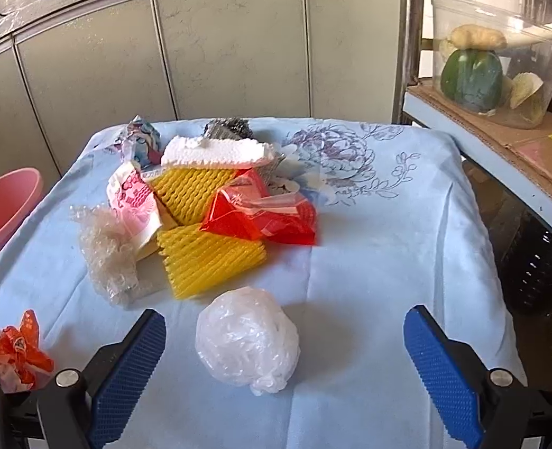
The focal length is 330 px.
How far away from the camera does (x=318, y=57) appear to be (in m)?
0.859

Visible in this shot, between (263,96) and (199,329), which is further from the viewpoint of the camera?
(263,96)

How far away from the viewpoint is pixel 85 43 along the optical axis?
0.628m

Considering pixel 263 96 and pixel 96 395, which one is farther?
pixel 263 96

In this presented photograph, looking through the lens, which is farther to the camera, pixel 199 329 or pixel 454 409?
pixel 199 329

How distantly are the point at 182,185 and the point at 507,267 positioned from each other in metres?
0.688

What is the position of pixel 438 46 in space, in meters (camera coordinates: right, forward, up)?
(0.247, 0.399, 0.273)

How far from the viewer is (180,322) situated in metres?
0.227

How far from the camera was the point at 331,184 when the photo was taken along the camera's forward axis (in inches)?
13.22

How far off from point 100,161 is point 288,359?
0.392 m

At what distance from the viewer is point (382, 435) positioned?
6.00 inches

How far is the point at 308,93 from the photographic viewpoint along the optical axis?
0.930 m

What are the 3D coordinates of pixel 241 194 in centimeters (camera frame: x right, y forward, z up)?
(-2.5, 23.6, 2.2)

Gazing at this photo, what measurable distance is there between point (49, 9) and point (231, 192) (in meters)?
0.784

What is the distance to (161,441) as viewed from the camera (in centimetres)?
15.6

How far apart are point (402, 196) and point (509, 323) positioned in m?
0.168

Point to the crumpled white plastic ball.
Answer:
(248,348)

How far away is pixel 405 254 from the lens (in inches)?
10.10

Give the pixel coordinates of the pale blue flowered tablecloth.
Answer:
(379,253)
